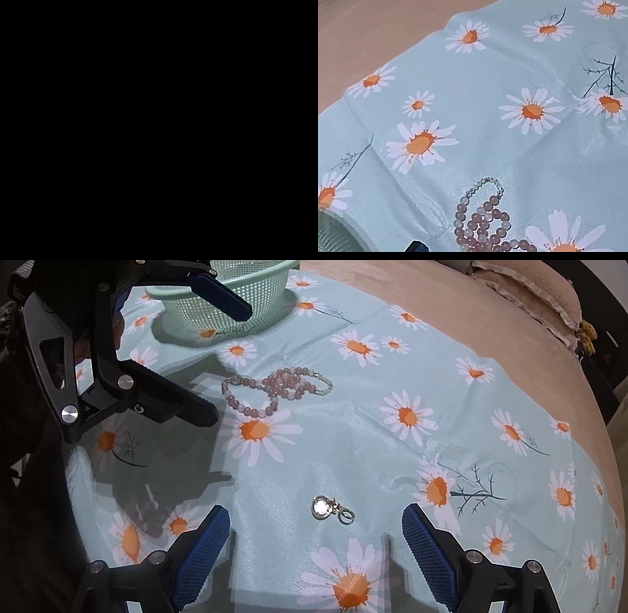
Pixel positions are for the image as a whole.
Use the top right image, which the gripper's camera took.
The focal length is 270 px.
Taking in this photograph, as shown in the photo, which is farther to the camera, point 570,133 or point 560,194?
point 570,133

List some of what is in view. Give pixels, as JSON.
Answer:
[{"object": "pink bead necklace", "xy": [493, 237]}]

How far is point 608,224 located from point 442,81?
0.214 m

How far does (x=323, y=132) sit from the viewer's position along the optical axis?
10.94 inches

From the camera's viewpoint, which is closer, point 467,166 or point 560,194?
point 560,194

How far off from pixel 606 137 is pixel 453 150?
0.418ft

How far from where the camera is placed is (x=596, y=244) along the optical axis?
145 millimetres

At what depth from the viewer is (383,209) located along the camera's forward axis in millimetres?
200

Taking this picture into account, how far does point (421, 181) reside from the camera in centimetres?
20.9

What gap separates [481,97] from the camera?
25.7cm

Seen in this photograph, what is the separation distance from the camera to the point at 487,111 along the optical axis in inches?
9.58

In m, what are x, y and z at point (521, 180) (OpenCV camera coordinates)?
(0.036, 0.040, 0.192)

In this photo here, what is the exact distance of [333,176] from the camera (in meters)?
0.233

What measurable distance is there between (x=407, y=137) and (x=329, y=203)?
9.7 centimetres

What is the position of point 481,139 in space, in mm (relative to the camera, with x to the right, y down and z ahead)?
(7, 12, 224)

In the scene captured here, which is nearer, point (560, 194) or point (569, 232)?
point (569, 232)

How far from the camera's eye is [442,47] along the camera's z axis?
32.7 cm

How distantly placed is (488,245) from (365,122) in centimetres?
18.5
